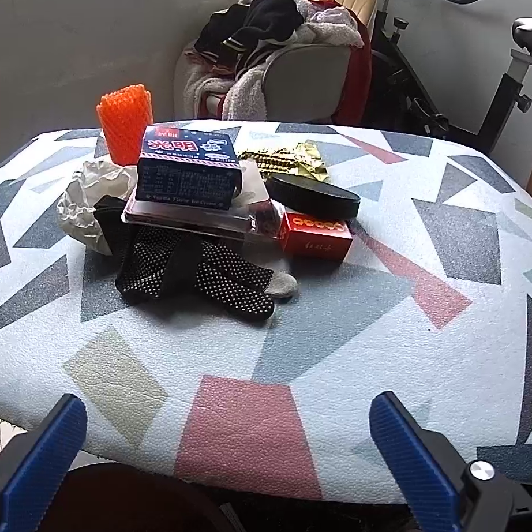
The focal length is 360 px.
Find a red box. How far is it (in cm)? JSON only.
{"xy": [315, 238], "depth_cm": 27.9}
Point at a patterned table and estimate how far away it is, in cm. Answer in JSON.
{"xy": [490, 333], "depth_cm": 22.3}
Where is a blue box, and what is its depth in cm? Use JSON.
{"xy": [185, 172], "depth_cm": 27.0}
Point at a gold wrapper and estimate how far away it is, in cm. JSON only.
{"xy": [286, 156], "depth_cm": 40.3}
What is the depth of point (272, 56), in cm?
76.3
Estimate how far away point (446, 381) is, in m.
0.202
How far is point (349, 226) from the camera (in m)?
0.332
